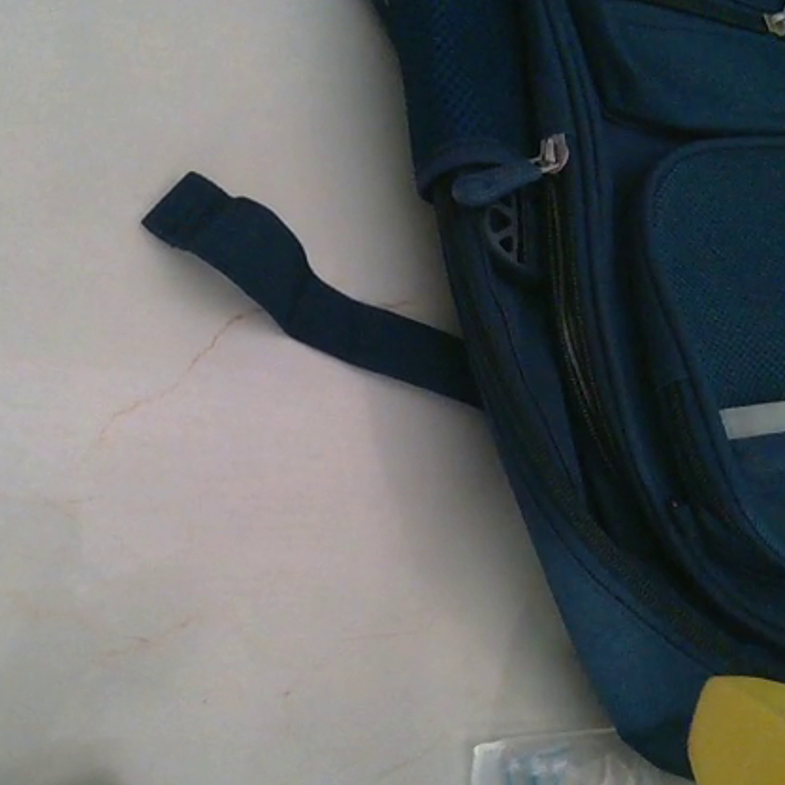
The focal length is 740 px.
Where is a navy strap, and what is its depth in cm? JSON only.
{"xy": [223, 228], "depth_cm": 24.6}
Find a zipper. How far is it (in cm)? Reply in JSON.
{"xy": [784, 25], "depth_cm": 28.0}
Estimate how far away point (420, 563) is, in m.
0.27
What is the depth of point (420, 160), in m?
0.24
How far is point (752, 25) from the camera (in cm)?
27.4
